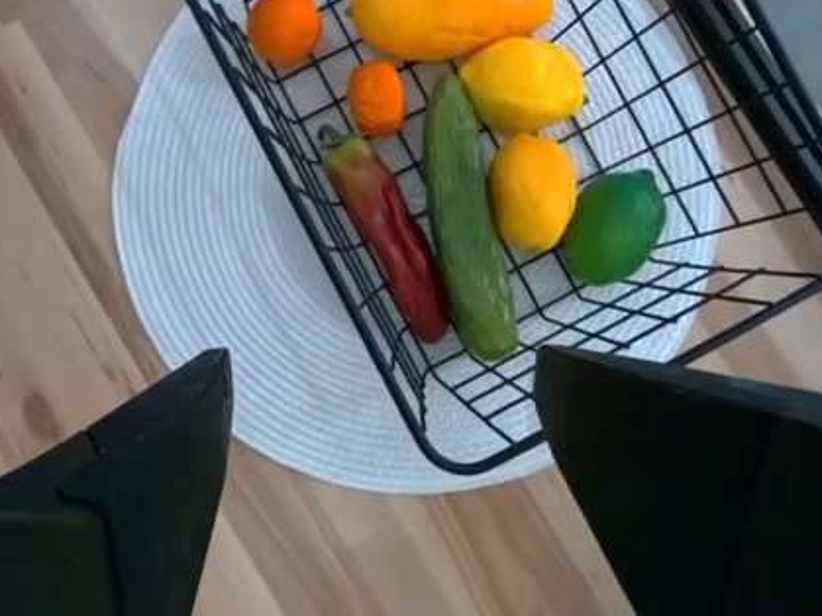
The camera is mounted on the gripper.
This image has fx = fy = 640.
From the middle of the image, which direction, right or left, should a sideways sweep go so that it reaches the border having never met the green fruit at pixel (611, 222)? Return JSON. -> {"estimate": "left"}
If this photo were rotated 90 degrees clockwise, would the green fruit at pixel (611, 222) be above or below the red chilli? Return JSON. -> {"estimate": "below"}
